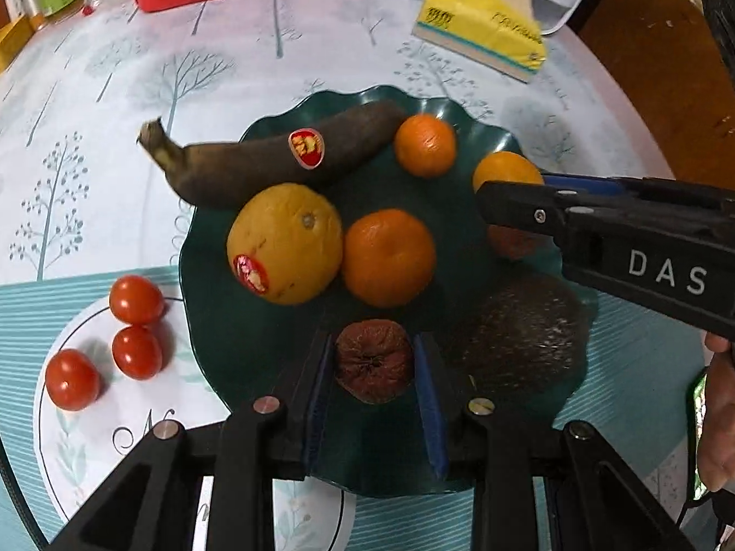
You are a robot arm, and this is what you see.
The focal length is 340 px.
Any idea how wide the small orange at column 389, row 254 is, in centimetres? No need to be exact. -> 4 cm
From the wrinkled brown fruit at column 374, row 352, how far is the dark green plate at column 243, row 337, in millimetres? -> 66 mm
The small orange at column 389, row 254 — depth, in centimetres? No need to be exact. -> 15 cm
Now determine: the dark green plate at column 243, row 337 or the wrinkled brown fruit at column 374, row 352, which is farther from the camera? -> The dark green plate
